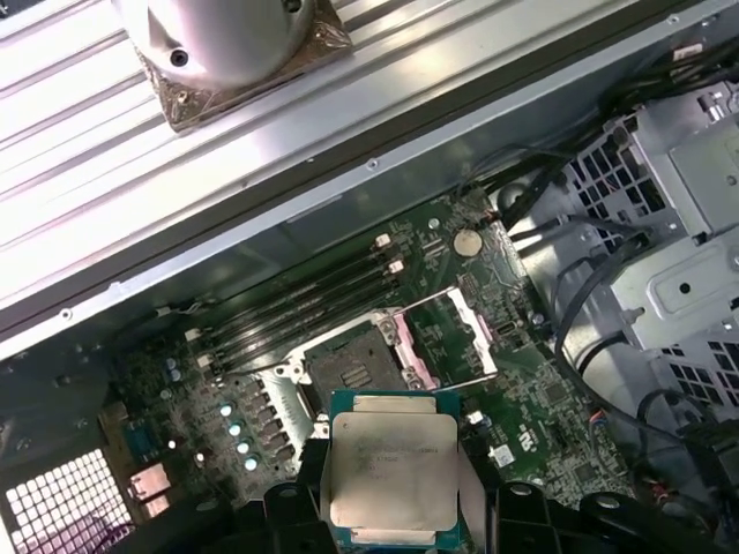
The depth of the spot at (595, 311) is 33.9cm.
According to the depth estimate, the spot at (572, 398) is 32.2cm from the camera.
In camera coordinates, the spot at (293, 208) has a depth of 18.5cm.
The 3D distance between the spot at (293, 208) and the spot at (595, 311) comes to 25.7cm.
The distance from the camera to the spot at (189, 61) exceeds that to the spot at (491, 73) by 14.9cm.
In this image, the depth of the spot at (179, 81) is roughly 35.5cm.
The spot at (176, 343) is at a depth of 33.0cm.
